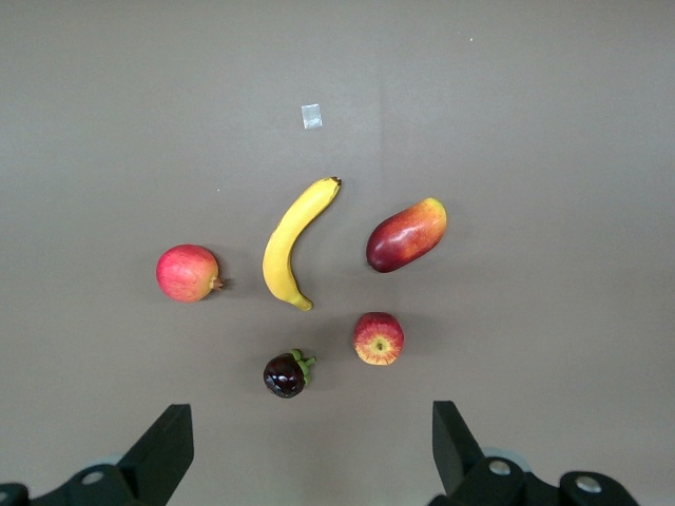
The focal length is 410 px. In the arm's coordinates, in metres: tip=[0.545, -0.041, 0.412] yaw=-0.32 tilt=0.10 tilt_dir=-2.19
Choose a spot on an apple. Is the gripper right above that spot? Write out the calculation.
Apple: at (378, 332)
Spot straight below the gripper: (342, 246)
Error right in the picture: about 0.046 m
Error up in the picture: about -0.108 m
Picture right, in the arm's axes = (cos(yaw), sin(yaw)) = (cos(-0.32), sin(-0.32)) = (0.949, -0.315)
Picture up, in the arm's axes = (-sin(yaw), cos(yaw)) = (0.315, 0.949)
Move = error right * picture right + error up * picture up = 0.046 * (0.949, -0.315) + (-0.108) * (0.315, 0.949) = (0.010, -0.117) m
New position = tip + move = (0.545, -0.041) + (0.010, -0.117) = (0.555, -0.158) m
Distance to move = sqrt(0.010^2 + (-0.117)^2) = 0.117 m
Lined up (within 0.02 m)? 0.117 >= 0.02, so no
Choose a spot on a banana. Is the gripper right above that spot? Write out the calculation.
Banana: at (314, 199)
Spot straight below the gripper: (342, 246)
Error right in the picture: about -0.035 m
Error up in the picture: about 0.066 m
Picture right, in the arm's axes = (cos(yaw), sin(yaw)) = (cos(-0.32), sin(-0.32)) = (0.949, -0.315)
Picture up, in the arm's axes = (-sin(yaw), cos(yaw)) = (0.315, 0.949)
Move = error right * picture right + error up * picture up = -0.035 * (0.949, -0.315) + 0.066 * (0.315, 0.949) = (-0.012, 0.074) m
New position = tip + move = (0.545, -0.041) + (-0.012, 0.074) = (0.533, 0.033) m
Distance to move = sqrt((-0.012)^2 + 0.074^2) = 0.075 m
Lined up (within 0.02 m)? 0.075 >= 0.02, so no
